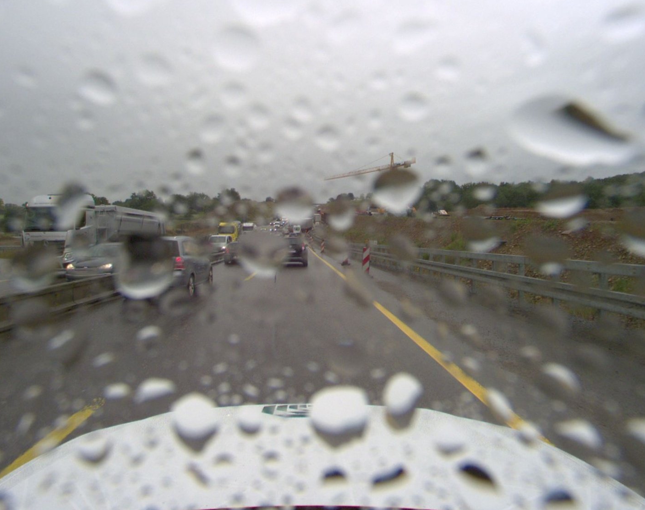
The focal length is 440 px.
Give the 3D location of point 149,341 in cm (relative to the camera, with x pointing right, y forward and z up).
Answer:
(-400, 1001, -194)

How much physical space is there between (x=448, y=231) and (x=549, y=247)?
1639 cm

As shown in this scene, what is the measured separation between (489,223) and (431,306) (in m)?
23.9

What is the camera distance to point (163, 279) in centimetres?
1019

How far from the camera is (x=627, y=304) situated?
6.76m

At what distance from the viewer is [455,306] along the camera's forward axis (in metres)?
10.3

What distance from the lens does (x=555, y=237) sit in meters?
21.9

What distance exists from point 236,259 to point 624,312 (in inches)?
848

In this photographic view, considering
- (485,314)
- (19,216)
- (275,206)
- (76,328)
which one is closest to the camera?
(485,314)

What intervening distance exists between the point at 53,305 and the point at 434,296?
884 centimetres

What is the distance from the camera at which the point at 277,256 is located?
23008mm

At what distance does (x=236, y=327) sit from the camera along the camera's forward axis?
24.8 ft

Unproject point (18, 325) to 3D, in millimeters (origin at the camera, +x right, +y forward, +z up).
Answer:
(-5281, 7366, -1196)

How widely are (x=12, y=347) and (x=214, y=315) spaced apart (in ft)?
11.3

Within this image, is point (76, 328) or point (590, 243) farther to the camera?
point (590, 243)

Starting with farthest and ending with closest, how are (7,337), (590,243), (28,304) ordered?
(590,243), (28,304), (7,337)

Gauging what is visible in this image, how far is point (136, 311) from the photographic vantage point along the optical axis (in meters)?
10.0

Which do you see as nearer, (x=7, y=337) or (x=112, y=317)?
(x=7, y=337)

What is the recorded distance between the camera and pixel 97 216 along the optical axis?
1967cm

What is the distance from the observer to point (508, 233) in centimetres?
2723

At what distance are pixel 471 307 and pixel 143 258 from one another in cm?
750

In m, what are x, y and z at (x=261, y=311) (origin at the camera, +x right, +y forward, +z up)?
(-1.31, 9.21, -1.15)
